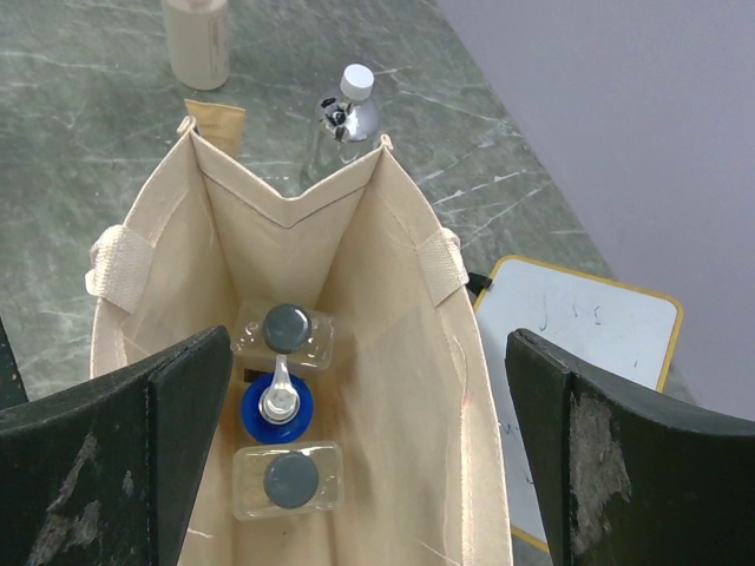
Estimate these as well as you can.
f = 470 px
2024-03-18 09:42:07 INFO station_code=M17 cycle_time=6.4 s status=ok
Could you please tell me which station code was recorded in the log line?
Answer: Station code M17
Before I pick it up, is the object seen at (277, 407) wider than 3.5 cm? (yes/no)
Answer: Yes
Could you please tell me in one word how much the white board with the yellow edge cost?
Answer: Unknown
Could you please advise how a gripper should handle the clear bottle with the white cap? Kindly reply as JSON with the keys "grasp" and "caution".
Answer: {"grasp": "Close gently around the body from both sides and keep it upright", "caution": "Avoid squeezing hard or knocking the nearby bin"}
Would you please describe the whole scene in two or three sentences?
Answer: A beige open-topped bin stands on a grey-green, marble-like surface, with dark gripper fingers at the lower left and right. Inside the bin are two clear containers with round grey tops and a round blue item with a silvery-white piece on it. Around the bin are a clear bottle, a pale cylinder and a white board with a yellow edge.
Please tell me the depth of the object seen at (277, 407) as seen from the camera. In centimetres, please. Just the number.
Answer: 31.8
